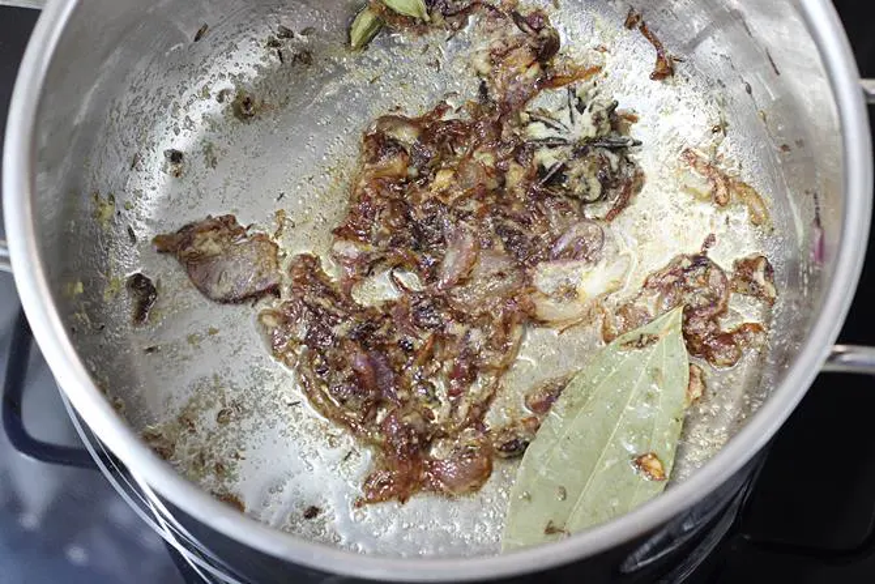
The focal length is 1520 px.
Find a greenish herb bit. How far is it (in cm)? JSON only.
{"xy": [604, 438], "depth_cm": 36.6}
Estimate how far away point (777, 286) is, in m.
0.400
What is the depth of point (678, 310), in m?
0.380
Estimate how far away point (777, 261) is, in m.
0.402
